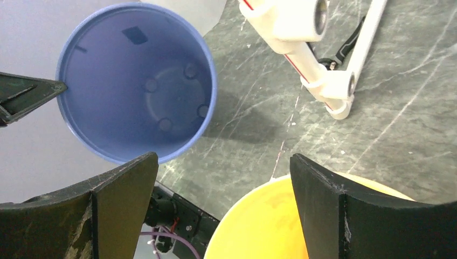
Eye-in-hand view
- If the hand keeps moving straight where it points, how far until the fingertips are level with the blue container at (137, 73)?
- Approx. 28.1 cm.
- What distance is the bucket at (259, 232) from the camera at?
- Approx. 28.4 cm.
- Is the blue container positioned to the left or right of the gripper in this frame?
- Left.
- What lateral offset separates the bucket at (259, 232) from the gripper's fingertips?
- Right: 3.8 cm.
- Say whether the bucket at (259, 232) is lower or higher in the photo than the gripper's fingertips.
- Lower.
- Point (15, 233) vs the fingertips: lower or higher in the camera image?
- Lower.
